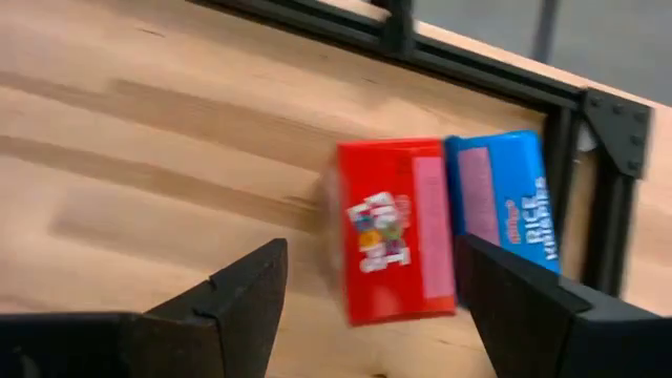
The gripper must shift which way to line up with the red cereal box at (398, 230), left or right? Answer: right
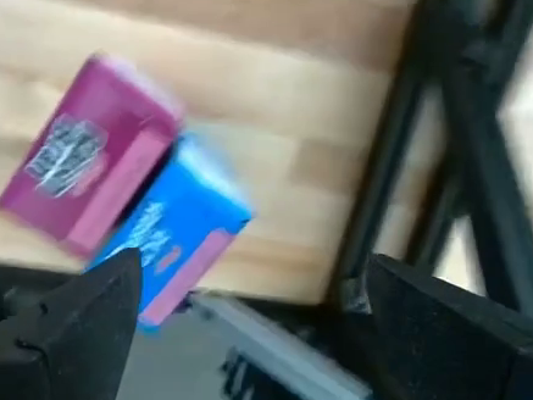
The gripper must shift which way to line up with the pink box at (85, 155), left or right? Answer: left
